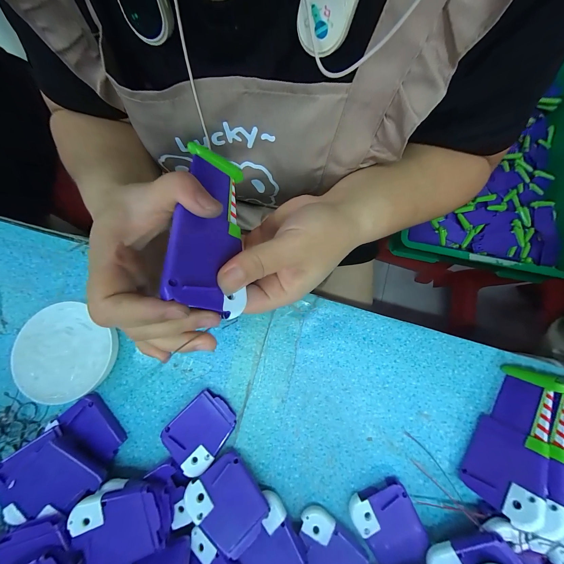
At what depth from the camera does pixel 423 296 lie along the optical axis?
39.78 inches

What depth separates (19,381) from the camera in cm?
22.5

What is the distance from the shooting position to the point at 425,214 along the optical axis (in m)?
0.231

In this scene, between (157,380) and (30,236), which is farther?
(30,236)

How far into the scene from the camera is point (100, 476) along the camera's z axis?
0.206m

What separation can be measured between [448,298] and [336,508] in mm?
967

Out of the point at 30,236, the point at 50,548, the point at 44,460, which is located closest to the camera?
the point at 50,548

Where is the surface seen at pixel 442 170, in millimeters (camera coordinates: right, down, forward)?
(149, -104, 230)

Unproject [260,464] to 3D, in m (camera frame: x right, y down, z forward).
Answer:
(-0.020, 0.169, 0.230)

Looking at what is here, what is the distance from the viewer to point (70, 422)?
0.224 meters

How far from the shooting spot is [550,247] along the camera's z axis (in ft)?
1.756

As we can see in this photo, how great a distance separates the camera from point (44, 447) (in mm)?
202

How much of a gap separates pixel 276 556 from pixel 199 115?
0.355 metres

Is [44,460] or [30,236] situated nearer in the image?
[44,460]

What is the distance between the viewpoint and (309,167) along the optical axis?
0.749ft

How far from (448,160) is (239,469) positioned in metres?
0.338

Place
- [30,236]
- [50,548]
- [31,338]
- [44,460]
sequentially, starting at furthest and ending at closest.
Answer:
[30,236] → [31,338] → [44,460] → [50,548]

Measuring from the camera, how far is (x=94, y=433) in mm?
224

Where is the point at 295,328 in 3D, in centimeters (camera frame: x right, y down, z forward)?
(1.4, 4.8, 25.7)

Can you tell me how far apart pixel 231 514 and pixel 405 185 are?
310 millimetres

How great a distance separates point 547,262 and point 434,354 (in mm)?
519

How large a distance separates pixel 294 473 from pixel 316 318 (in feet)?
0.473
